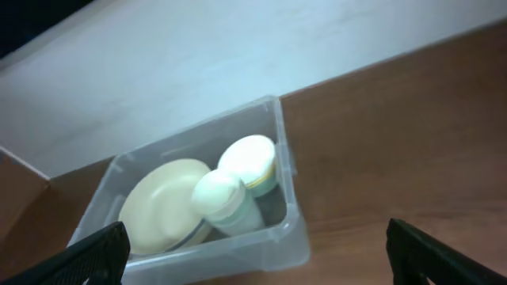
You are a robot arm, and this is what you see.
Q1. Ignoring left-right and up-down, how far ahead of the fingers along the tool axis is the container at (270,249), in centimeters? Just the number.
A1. 20.1

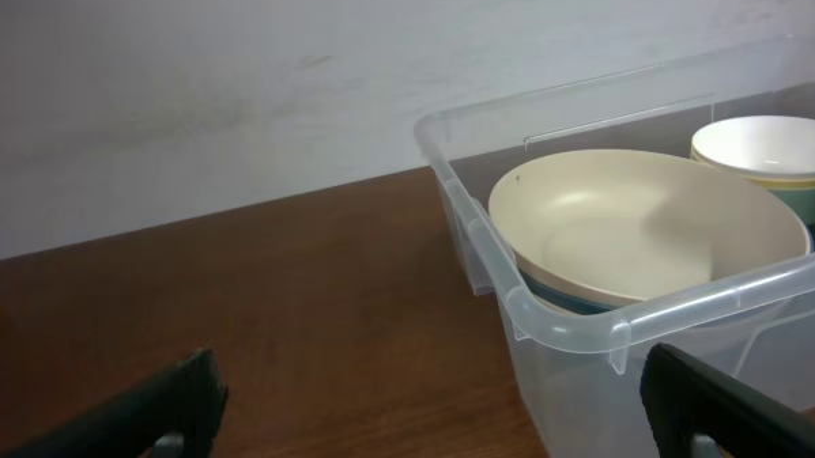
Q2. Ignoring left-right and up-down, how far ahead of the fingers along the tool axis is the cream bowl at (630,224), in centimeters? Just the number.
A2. 26.3

